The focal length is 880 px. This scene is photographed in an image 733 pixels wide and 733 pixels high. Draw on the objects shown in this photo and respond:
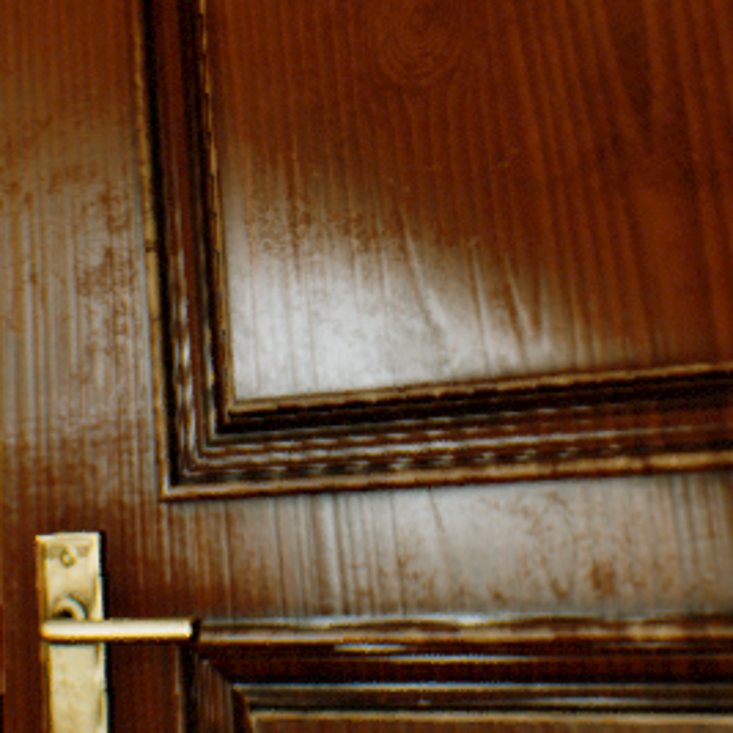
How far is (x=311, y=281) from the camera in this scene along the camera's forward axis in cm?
83

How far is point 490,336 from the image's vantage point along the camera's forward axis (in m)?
0.78

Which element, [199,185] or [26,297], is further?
[26,297]

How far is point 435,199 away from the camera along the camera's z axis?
789 mm

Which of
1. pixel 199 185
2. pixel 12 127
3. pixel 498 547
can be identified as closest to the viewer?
pixel 498 547

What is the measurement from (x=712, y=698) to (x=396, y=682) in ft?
0.88

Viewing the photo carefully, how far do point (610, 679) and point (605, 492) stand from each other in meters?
0.15

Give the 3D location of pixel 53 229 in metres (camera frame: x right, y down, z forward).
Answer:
(-0.33, -0.15, 0.93)

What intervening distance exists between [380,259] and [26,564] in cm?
48

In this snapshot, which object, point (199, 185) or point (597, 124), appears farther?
point (199, 185)

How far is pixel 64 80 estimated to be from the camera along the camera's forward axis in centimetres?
92

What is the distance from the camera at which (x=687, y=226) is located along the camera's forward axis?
0.72 metres

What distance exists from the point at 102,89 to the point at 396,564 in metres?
0.56

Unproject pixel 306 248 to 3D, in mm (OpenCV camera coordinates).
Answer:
(-56, -117, 833)

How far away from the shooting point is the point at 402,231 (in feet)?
2.63

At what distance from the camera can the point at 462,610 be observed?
0.82 meters

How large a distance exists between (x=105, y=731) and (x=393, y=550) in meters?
0.33

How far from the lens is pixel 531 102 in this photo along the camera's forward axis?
2.47ft

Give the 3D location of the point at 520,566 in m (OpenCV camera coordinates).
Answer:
(0.14, 0.16, 0.80)

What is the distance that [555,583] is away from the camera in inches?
31.0

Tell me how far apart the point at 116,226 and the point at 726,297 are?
0.59 m

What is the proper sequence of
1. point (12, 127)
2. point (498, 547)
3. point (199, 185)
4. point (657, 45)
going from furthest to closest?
point (12, 127)
point (199, 185)
point (498, 547)
point (657, 45)

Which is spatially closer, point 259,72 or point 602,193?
point 602,193
